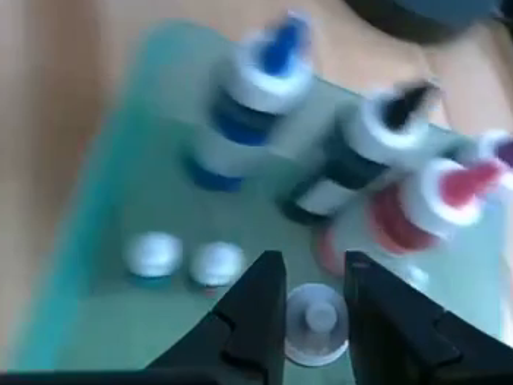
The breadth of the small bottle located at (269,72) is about 3 cm.
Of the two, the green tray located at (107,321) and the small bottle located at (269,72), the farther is the green tray.
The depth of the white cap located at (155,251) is 21 cm.
